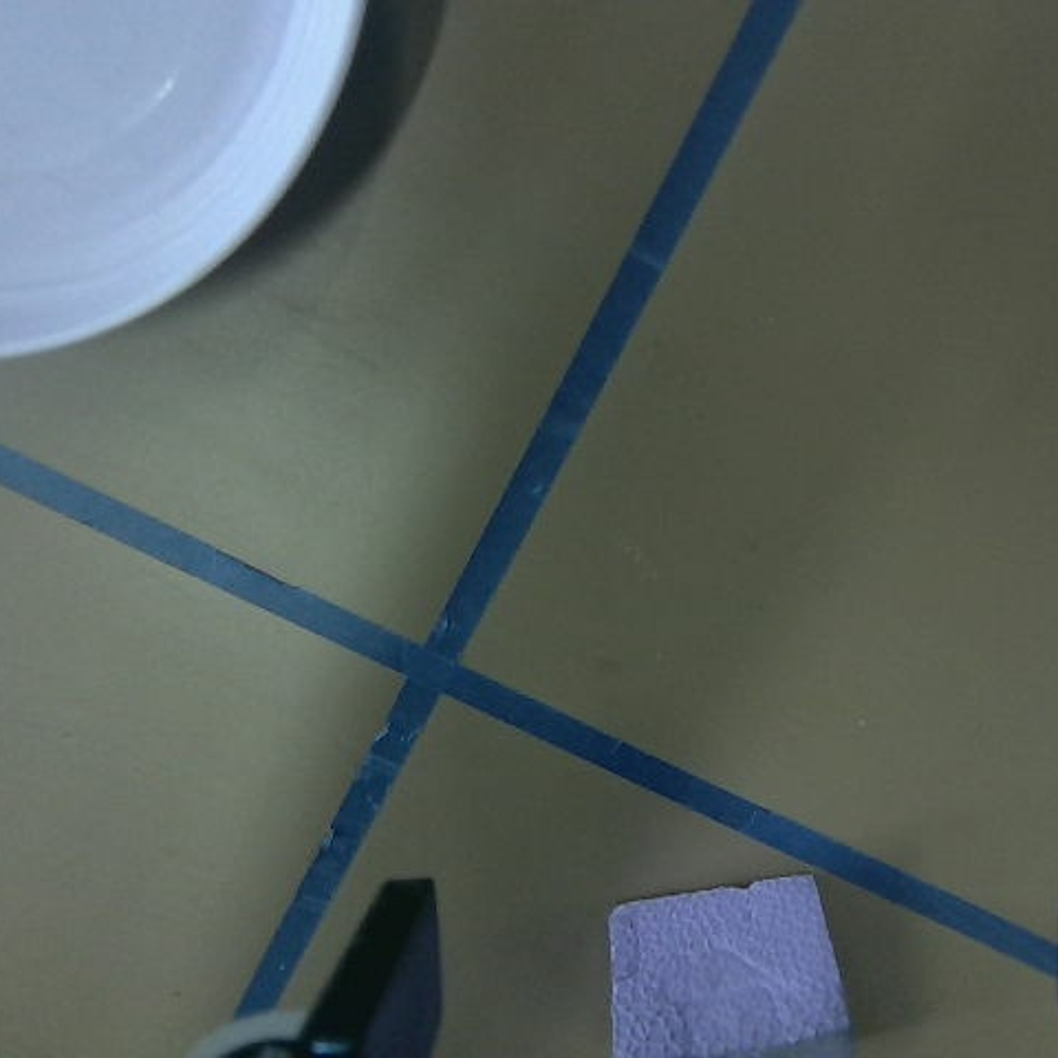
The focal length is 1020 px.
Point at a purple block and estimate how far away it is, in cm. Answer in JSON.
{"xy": [724, 970], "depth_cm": 26.1}
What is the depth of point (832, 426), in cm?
25.5
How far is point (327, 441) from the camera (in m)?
0.254
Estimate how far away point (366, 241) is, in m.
0.241
